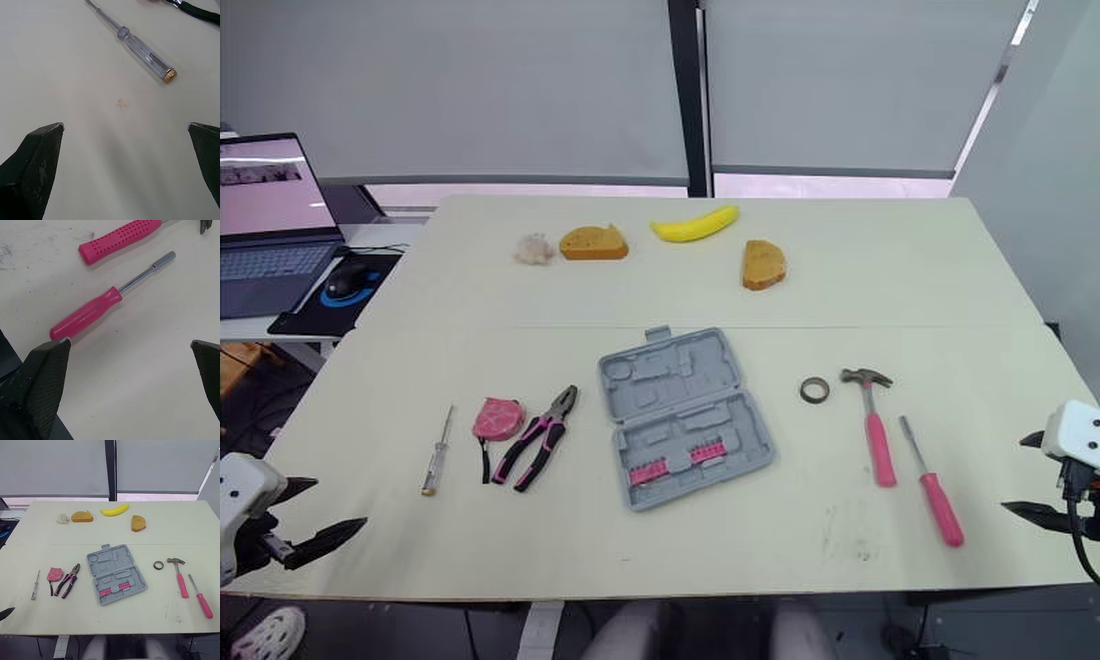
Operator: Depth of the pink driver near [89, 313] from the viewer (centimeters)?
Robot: Looks like 18.9cm.
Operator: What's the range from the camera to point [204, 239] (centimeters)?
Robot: That's 22.2cm.
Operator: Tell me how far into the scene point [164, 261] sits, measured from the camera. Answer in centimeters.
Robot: Roughly 21.3cm from the viewpoint.
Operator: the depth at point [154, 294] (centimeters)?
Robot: I'd estimate 21.4cm.
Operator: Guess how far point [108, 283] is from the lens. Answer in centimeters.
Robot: Depth: 20.8cm.
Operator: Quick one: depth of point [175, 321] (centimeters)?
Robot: I'd say 21.8cm.
